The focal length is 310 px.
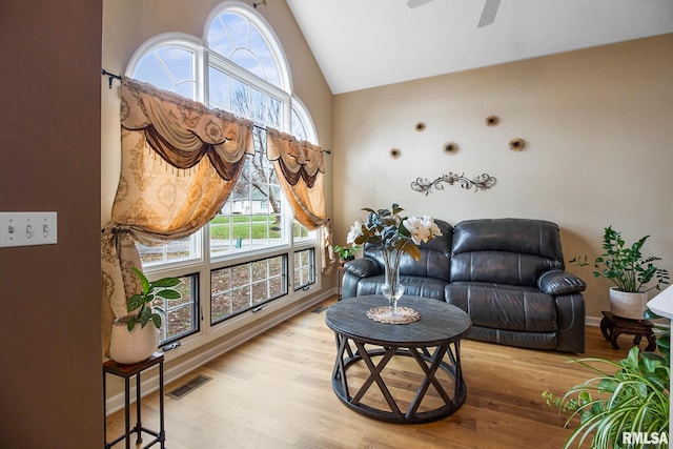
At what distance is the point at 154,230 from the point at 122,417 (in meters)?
1.16

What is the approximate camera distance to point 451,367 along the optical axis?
2.43 metres

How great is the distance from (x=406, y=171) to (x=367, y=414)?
10.5ft

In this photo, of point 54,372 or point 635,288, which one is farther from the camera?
point 635,288

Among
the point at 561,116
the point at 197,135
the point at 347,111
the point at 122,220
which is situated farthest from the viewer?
the point at 347,111

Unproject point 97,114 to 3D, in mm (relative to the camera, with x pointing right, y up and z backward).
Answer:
(-986, 455, -1283)

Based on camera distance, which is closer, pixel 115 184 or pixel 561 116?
pixel 115 184

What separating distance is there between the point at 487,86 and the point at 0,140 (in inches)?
173

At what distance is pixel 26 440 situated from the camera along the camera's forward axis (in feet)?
3.59

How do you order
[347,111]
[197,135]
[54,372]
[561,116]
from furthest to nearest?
[347,111], [561,116], [197,135], [54,372]

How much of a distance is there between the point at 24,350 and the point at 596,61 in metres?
5.13

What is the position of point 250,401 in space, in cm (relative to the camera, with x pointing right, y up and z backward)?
(-58, -119, -210)

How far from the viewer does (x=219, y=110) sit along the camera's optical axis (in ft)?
8.30

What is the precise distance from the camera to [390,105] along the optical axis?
14.6 feet

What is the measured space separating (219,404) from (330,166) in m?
3.47

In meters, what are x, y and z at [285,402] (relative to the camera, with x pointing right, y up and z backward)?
(-0.34, -1.19, -2.08)

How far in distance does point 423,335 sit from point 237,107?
8.46 feet

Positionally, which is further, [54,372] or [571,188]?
[571,188]

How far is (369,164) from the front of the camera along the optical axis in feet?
15.1

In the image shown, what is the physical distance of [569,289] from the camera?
2.75m

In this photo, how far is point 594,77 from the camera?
136 inches

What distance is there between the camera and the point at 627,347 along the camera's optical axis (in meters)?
2.95

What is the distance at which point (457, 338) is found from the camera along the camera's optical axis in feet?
6.12
